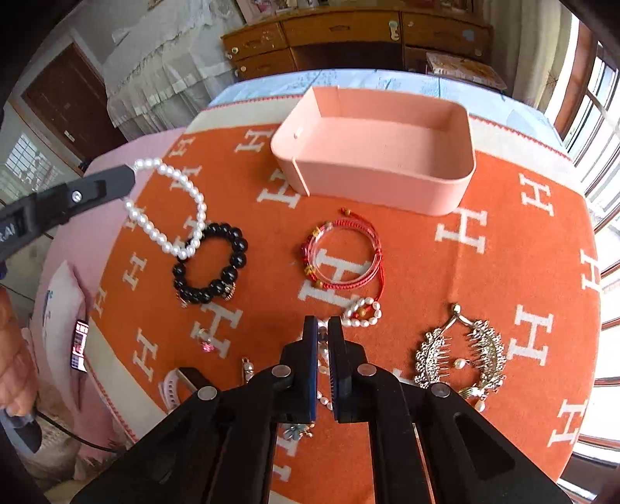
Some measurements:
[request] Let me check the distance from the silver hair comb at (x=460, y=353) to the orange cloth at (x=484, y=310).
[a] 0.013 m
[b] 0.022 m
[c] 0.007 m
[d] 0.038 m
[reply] [d] 0.038 m
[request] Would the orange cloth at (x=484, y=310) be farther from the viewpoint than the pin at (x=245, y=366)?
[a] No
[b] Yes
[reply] [a] No
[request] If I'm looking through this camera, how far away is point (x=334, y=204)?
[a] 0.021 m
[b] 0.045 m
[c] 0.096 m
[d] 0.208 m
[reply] [d] 0.208 m
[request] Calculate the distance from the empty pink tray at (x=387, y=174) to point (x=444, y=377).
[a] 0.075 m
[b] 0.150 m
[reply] [b] 0.150 m
